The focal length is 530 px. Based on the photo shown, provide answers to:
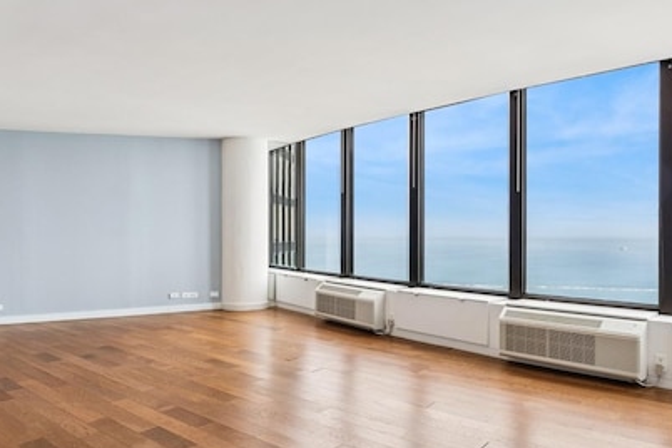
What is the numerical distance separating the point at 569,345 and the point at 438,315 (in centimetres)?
160

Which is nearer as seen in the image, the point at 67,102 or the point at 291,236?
the point at 67,102

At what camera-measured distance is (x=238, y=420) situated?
3570mm

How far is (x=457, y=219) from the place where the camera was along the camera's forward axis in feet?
20.7

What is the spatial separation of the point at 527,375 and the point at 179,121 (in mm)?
5221

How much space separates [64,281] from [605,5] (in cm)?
750

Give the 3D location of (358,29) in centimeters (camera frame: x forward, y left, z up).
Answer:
(363, -15, 132)

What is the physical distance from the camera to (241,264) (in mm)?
8478

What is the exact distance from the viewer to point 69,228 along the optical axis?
776 centimetres

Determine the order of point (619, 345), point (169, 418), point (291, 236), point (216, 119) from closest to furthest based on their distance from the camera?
point (169, 418)
point (619, 345)
point (216, 119)
point (291, 236)

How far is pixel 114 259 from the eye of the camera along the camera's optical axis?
26.3ft

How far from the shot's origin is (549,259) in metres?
5.38

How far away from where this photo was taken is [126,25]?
356cm

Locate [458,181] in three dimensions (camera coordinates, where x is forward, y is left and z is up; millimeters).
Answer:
(6305, -1468, 505)

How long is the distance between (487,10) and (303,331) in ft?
15.2

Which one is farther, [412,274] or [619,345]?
[412,274]

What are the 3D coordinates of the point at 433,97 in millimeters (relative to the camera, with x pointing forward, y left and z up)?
(5638, -1040, 1338)

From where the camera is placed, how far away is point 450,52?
4.13m

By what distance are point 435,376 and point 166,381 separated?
2346 mm

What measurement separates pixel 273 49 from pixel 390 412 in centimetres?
283

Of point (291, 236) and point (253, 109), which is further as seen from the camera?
point (291, 236)

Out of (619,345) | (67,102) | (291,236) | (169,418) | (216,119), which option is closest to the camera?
(169,418)

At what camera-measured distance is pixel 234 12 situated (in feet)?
11.0
